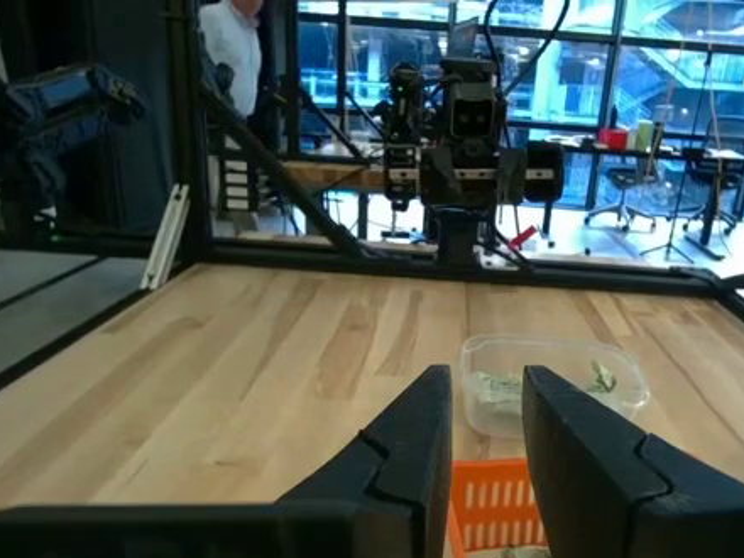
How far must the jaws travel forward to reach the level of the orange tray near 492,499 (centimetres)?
14.7 centimeters

